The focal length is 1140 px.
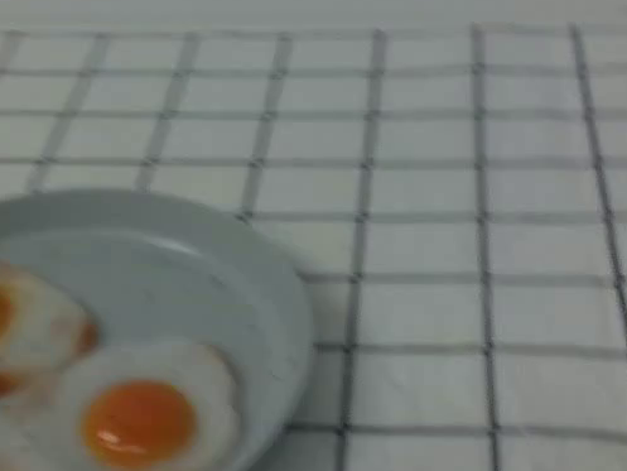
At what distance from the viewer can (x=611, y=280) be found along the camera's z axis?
429 mm

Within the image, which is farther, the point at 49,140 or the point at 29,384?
the point at 49,140

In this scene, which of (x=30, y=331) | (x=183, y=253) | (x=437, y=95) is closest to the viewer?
(x=30, y=331)

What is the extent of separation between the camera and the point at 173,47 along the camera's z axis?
585mm

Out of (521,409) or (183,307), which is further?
(183,307)

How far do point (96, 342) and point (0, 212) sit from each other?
0.257 feet

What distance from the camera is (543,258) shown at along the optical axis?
441 millimetres

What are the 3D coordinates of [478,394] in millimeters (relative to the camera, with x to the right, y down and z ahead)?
(55, 53, 383)

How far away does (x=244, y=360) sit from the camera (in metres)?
0.40

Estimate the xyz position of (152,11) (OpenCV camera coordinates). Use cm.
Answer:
(-8.5, -11.8, 60.7)

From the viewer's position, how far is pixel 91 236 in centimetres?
45.2

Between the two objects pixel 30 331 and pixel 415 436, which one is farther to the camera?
pixel 30 331

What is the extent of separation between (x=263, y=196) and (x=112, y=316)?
0.10 m

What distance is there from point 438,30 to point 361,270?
0.19 metres

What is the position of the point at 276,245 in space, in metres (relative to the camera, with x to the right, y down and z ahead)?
(-0.014, 0.004, 0.452)

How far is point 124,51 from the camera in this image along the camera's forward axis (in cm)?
58.4

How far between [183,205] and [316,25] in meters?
0.19

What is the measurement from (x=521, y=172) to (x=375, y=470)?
177 millimetres

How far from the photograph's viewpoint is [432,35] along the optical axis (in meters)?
0.58

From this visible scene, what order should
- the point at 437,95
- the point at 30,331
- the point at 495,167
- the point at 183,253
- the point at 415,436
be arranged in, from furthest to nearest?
the point at 437,95, the point at 495,167, the point at 183,253, the point at 30,331, the point at 415,436

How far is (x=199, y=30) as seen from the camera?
598mm

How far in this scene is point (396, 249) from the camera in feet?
1.47

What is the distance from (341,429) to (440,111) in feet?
0.66
